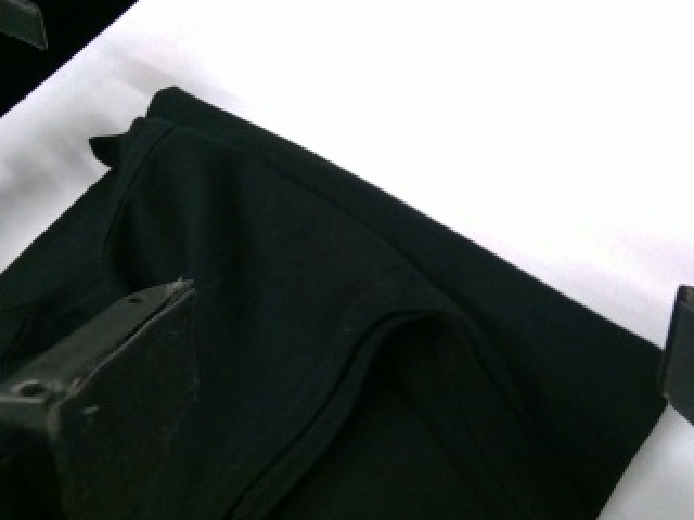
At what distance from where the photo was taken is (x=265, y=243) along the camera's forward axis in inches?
10.21

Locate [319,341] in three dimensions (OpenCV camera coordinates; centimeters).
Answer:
(-1.2, 3.8, 22.0)

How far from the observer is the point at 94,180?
37.4 centimetres

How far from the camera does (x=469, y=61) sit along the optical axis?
0.277m

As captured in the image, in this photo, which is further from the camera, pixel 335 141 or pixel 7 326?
pixel 7 326

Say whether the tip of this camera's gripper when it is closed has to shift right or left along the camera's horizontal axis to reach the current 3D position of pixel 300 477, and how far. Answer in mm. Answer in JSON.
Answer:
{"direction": "left", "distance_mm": 36}

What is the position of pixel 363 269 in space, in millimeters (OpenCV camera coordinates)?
(8, 5, 227)

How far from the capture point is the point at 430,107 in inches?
10.68

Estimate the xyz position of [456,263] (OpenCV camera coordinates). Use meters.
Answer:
(0.050, 0.002, 0.211)

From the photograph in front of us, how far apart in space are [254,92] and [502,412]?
28.2cm

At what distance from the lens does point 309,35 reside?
36.0 centimetres

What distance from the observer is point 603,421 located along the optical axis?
0.159m

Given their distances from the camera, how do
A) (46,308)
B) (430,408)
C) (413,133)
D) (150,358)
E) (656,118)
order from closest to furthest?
(150,358), (430,408), (656,118), (413,133), (46,308)

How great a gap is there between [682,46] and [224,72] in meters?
0.311

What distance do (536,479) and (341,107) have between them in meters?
0.237

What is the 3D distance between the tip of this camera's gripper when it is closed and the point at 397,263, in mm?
108

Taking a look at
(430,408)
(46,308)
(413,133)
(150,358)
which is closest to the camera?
(150,358)

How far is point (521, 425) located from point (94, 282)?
0.264 meters

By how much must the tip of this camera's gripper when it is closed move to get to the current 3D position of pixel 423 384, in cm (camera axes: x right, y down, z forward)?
(1.4, 4.4, 7.7)

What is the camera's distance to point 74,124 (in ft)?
1.422

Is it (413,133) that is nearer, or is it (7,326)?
(413,133)

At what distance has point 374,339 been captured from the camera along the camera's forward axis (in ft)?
0.660

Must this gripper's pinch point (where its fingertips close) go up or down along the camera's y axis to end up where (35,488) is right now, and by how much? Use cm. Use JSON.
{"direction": "down", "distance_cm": 1.9}

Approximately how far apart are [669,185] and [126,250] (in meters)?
0.286

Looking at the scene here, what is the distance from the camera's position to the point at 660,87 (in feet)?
0.713

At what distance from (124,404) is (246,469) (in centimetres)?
15.6
